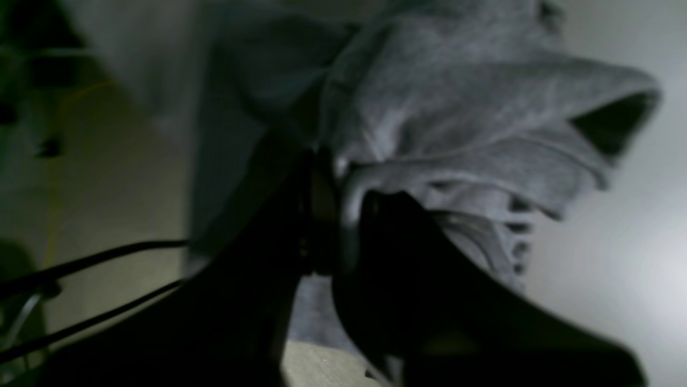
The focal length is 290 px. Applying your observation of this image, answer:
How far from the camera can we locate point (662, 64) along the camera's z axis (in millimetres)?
169

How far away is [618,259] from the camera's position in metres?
0.175

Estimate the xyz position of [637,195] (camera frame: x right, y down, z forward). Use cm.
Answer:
(17.6, 0.1, 17.4)

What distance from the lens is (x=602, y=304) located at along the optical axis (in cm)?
17.5

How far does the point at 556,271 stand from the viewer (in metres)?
0.177

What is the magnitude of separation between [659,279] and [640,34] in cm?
14.5

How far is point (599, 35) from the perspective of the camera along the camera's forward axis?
0.563 ft

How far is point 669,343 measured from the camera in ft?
0.564

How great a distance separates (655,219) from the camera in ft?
0.567

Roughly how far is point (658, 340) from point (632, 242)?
0.061m

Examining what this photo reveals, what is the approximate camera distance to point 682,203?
171 mm

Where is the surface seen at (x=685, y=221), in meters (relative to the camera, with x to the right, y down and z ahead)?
(0.203, 0.016, 0.171)

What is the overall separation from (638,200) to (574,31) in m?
0.108

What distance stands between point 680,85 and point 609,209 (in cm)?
8.3
